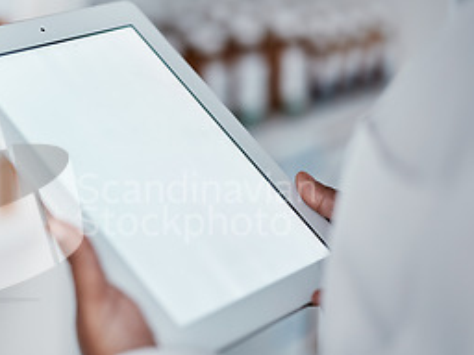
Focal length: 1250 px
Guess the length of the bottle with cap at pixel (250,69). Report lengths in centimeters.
11.2 centimeters.
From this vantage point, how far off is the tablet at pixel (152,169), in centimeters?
66.7 centimeters.
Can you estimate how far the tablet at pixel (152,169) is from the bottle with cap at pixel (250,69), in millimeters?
605 millimeters.
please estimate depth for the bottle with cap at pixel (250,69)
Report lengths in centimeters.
124.5 centimeters.
